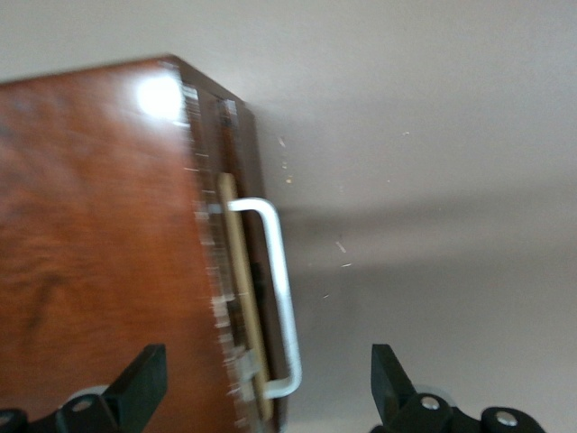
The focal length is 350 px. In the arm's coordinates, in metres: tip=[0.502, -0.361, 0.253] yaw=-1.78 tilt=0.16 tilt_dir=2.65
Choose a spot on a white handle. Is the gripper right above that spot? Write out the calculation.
White handle: at (277, 388)
Going straight down, the gripper lands at: (283, 268)
Offset right in the picture ≈ -0.007 m
Offset up in the picture ≈ -0.094 m
Picture right, in the arm's axes = (cos(yaw), sin(yaw)) = (cos(-1.78), sin(-1.78)) = (-0.208, -0.978)
Picture up, in the arm's axes = (-sin(yaw), cos(yaw)) = (0.978, -0.208)
Move = offset right × picture right + offset up × picture up = -0.007 × (-0.208, -0.978) + (-0.094) × (0.978, -0.208) = (-0.090, 0.026) m
New position = tip + move = (0.502, -0.361) + (-0.090, 0.026) = (0.412, -0.335) m
Length of the move = √((-0.090)² + 0.026²) = 0.094 m
Lined up (within 0.02 m)? 0.094 ≥ 0.02, so no
